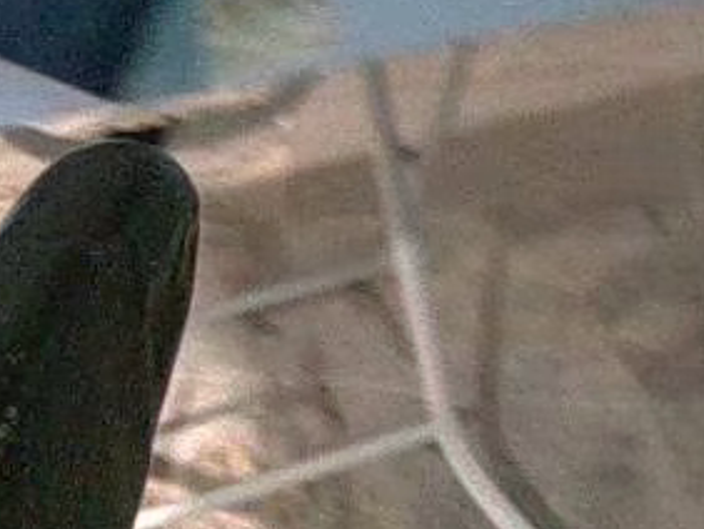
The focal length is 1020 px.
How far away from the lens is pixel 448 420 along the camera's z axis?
2.819 ft

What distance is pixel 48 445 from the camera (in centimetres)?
7.0

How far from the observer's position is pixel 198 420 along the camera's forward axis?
1.08 meters

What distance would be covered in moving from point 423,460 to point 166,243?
0.95m

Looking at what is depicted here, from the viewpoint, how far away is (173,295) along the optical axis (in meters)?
0.10

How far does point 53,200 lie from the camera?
84 millimetres

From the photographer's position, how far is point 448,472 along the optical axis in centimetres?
100.3

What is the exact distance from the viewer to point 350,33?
26.7 centimetres

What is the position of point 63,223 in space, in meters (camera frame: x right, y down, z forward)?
(-0.022, -0.003, 0.081)

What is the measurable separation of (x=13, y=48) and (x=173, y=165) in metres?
0.14

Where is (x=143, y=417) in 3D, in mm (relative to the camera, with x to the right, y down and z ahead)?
(-18, 13, 92)

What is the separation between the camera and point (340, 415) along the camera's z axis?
41.94 inches

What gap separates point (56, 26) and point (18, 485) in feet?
0.56

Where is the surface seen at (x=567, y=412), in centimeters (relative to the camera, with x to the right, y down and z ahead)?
(21.9, 14.9, 103.5)

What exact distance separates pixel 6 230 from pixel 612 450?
976 millimetres

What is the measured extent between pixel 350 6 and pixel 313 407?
842mm

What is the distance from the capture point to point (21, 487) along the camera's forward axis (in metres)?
0.07
